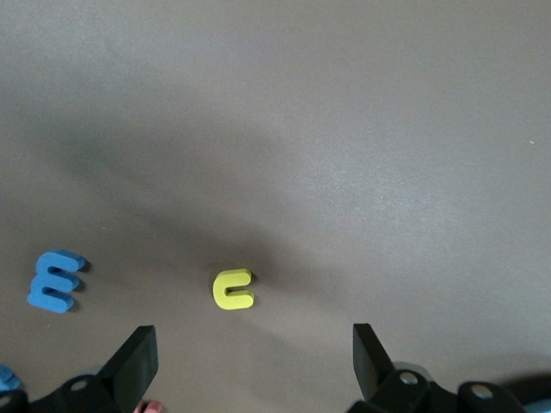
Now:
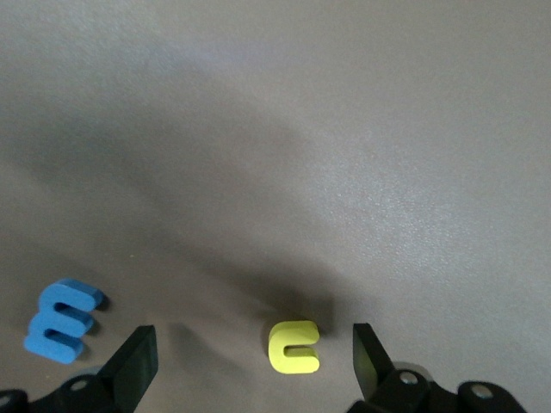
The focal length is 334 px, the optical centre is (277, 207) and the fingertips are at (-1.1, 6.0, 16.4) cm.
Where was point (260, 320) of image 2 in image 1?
[208, 270]
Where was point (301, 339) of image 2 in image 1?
[238, 282]
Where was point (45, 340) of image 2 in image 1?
[43, 296]
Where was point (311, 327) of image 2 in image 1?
[245, 273]
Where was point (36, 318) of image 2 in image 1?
[35, 280]
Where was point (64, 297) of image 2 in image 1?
[55, 262]
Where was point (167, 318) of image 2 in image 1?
[136, 275]
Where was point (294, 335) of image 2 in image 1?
[232, 279]
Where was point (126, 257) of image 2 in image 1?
[100, 229]
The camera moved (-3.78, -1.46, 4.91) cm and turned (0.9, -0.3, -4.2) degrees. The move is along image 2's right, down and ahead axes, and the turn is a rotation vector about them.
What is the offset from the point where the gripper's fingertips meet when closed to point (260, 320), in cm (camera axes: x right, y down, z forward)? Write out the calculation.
Same point in image 1: (208, 270)
Lens distortion: small
Without the rotation = (208, 270) rotated by (-0.9, 0.3, 4.2) degrees = (205, 270)
Parallax in x = 205 - 260 = -55 px
Pixels from centre = 205 - 277 = -72 px
Depth = (focal length * move right - pixels from centre * move ahead) / parallax = (334 * (-3.78) - (-72) * 4.91) / (-55) = (-1262.52 - (-353.52)) / (-55) = -909 / (-55) = 16.5 cm
Right of the camera = (x - centre x) * depth / focal length = (260 - 277) * 16.5 / 334 = -0.8 cm
Down from the camera = (y - centre y) * depth / focal length = (320 - 207) * 16.5 / 334 = 5.6 cm
From the fingertips = (right, down, depth) - fingertips = (-0.8, 5.6, 16.5) - (-1.1, 6.0, 16.4) = (0.3, -0.4, 0.1) cm
Between the fingers? yes
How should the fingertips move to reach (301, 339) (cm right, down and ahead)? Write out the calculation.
Same point in image 1: (238, 282)
Lens distortion: small
Without the rotation = (238, 282) rotated by (-0.9, 0.3, 4.2) degrees = (234, 284)
Parallax in x = 234 - 301 = -67 px
Pixels from centre = 234 - 277 = -43 px
Depth = (focal length * move right - pixels from centre * move ahead) / parallax = (334 * (-3.78) - (-43) * 4.91) / (-67) = (-1262.52 - (-211.13)) / (-67) = -1051.39 / (-67) = 15.7 cm
Right of the camera = (x - centre x) * depth / focal length = (301 - 277) * 15.7 / 334 = 1.1 cm
Down from the camera = (y - centre y) * depth / focal length = (339 - 207) * 15.7 / 334 = 6.2 cm
From the fingertips = (right, down, depth) - fingertips = (1.1, 6.2, 15.7) - (-1.1, 6.0, 16.4) = (2.2, 0.2, -0.7) cm
Between the fingers? maybe
